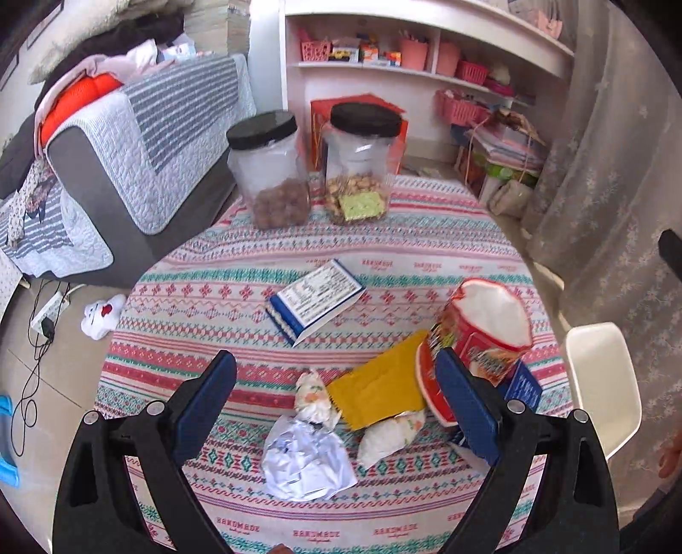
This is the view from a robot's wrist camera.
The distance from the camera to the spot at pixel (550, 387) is 22.9 cm.
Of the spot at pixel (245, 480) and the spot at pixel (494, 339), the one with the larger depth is the spot at pixel (245, 480).
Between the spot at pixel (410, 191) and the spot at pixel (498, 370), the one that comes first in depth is the spot at pixel (498, 370).
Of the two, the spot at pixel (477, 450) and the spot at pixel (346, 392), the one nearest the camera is the spot at pixel (477, 450).
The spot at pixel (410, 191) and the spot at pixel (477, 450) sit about 45.2 cm from each other.
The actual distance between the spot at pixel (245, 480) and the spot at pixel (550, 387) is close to 36.1 cm.
